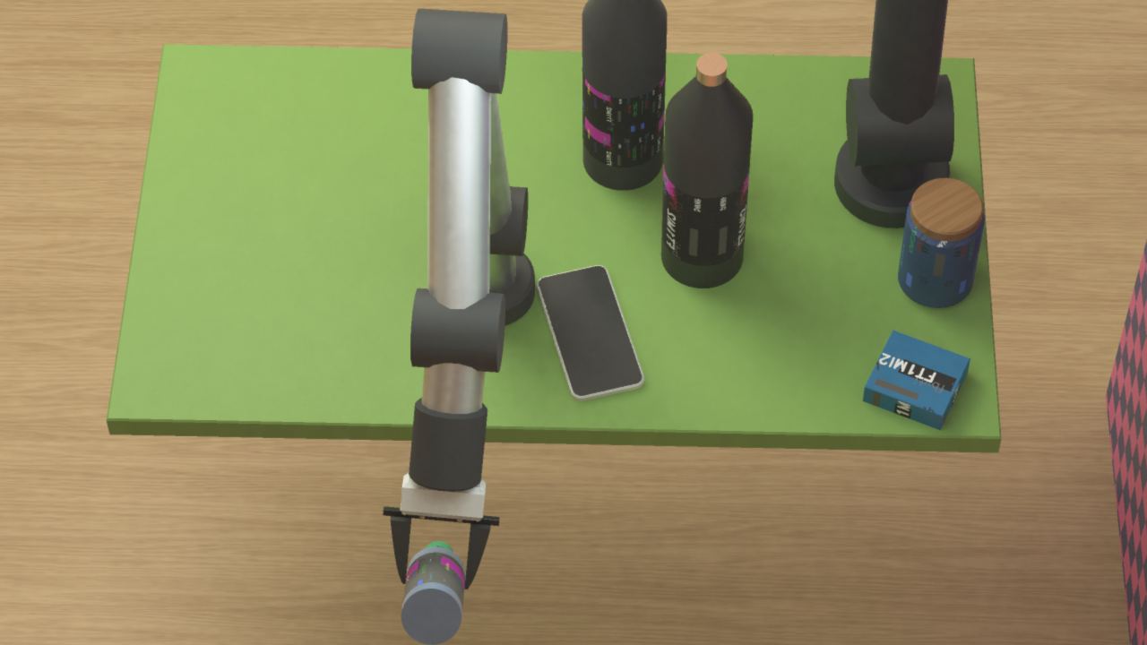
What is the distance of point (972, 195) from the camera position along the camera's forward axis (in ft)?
9.434

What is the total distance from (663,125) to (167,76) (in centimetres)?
57.2

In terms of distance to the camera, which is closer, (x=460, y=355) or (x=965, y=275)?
(x=460, y=355)

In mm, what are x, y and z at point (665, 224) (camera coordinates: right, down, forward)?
(96, -102, 2927)

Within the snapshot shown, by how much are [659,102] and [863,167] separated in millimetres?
233

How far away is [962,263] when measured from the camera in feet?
9.486

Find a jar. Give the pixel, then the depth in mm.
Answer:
(941, 243), 2862 mm

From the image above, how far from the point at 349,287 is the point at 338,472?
0.718 m

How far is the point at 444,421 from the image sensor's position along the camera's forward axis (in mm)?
2507

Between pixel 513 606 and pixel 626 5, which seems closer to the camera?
pixel 626 5

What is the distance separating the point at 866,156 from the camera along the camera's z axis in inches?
115.40

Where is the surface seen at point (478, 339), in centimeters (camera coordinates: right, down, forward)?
(-8.4, 1.5, 248.1)

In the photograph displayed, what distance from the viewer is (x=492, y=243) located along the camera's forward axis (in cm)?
283.8

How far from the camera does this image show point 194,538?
3.594m

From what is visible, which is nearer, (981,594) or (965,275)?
(965,275)

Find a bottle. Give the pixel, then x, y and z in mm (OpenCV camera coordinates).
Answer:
(706, 177), at (134, -145, 2818)

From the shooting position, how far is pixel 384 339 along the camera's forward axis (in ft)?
9.630

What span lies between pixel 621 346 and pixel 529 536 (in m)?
0.727

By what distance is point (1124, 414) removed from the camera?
3.571 m
